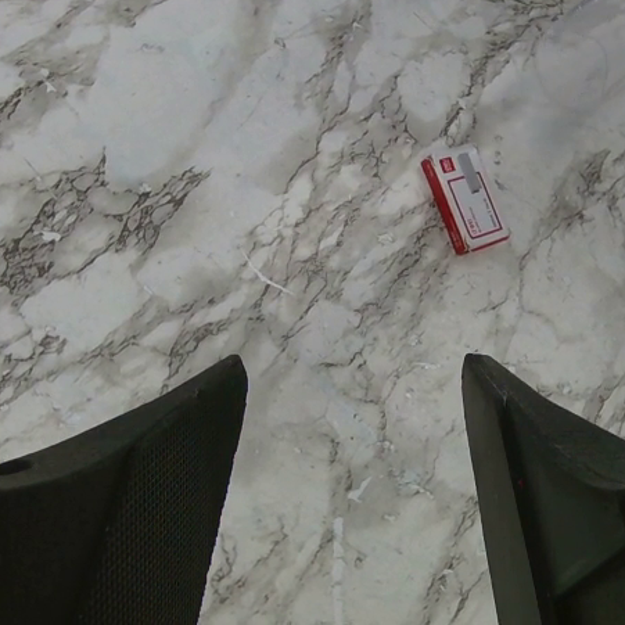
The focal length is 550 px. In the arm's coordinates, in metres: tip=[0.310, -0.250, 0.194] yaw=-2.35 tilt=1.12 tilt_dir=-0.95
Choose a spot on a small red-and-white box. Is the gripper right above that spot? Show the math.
Small red-and-white box: pixel (456, 175)
Going straight down, the gripper lands at: (266, 395)
Gap right in the picture ≈ 0.118 m
Gap up in the picture ≈ 0.144 m
Picture right, in the arm's axes = (cos(yaw), sin(yaw)) = (cos(-2.35), sin(-2.35)) = (-0.703, -0.711)
Picture up, in the arm's axes = (-sin(yaw), cos(yaw)) = (0.711, -0.703)
Move = gap right × picture right + gap up × picture up = 0.118 × (-0.703, -0.711) + 0.144 × (0.711, -0.703) = (0.019, -0.185) m
Target = tip + move = (0.310, -0.250) + (0.019, -0.185) = (0.329, -0.435) m
Length of the move = √(0.019² + (-0.185)²) = 0.186 m
Lined up (within 0.02 m)? 0.186 ≥ 0.02, so no
